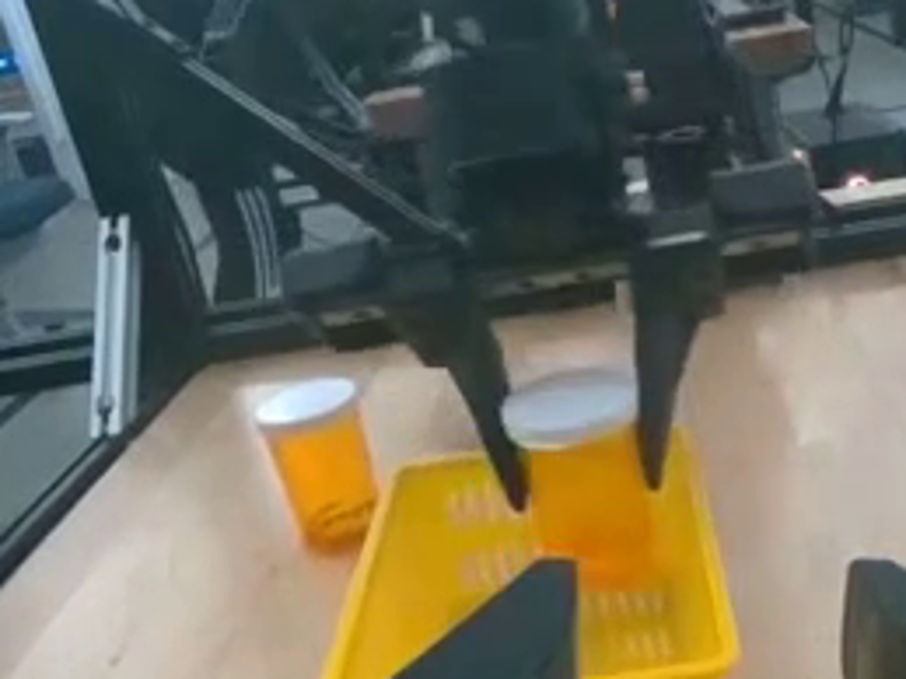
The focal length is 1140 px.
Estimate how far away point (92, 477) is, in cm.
62.3
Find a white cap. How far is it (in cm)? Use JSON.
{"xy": [564, 407], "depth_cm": 37.1}
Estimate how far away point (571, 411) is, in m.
0.37
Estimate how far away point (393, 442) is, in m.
0.60
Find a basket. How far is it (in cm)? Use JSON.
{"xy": [449, 537], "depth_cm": 41.6}
